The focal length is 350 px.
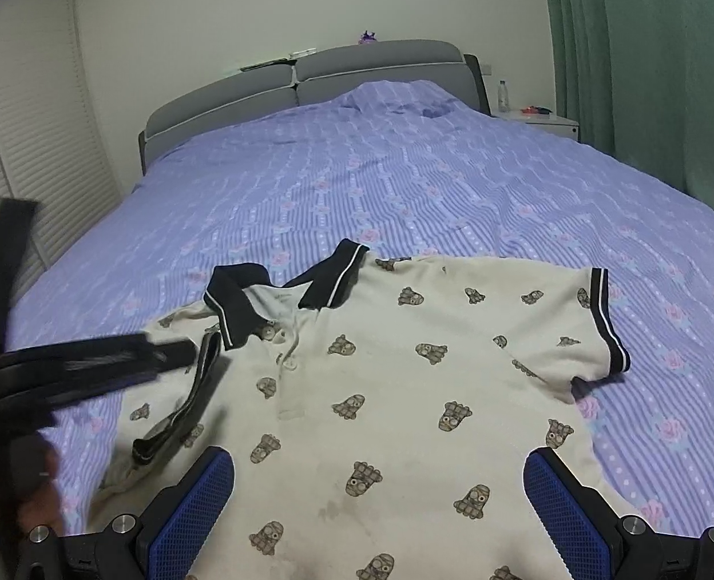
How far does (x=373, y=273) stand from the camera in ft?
1.045

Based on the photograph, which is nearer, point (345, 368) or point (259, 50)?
point (345, 368)

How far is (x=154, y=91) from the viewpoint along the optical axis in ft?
5.459

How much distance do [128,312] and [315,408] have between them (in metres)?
0.298

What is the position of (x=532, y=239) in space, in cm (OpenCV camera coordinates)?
(18.1, -5.8, 33.7)

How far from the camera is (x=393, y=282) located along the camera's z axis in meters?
0.309

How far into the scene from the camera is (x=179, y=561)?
61 mm

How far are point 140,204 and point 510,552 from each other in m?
1.201

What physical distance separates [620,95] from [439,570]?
6.275 ft

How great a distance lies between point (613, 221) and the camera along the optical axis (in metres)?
0.355

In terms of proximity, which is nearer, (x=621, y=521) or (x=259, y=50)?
(x=621, y=521)

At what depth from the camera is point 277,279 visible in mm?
363

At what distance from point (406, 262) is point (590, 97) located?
72.96 inches

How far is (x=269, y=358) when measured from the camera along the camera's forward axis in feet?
0.882

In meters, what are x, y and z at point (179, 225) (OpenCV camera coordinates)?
(-0.330, -0.130, 0.596)

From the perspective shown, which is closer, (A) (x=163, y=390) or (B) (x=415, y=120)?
(A) (x=163, y=390)

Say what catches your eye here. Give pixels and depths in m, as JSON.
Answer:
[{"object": "grey headboard", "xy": [316, 76], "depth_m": 1.573}, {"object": "small cream polo shirt", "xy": [403, 408], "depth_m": 0.216}, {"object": "purple striped floral cover", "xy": [431, 178], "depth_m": 0.519}, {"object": "bottle", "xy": [503, 98], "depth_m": 1.808}, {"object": "black collar", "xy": [237, 299], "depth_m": 0.316}]

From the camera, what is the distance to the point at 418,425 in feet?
0.667
